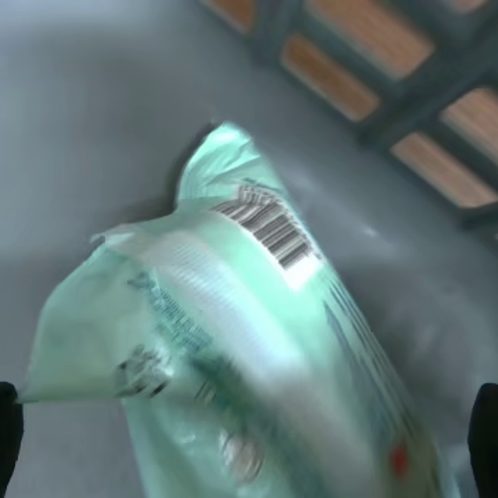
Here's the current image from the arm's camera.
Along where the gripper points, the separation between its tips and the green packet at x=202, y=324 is 28 millimetres.
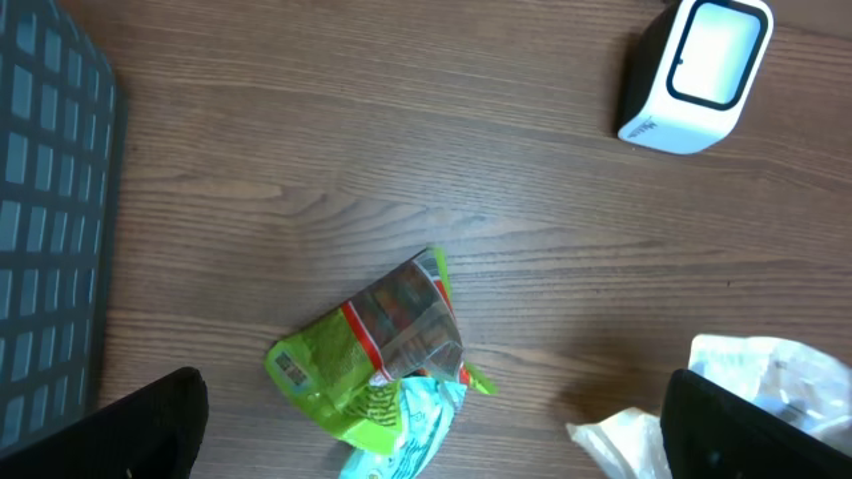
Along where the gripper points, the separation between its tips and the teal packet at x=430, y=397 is 182 millimetres.
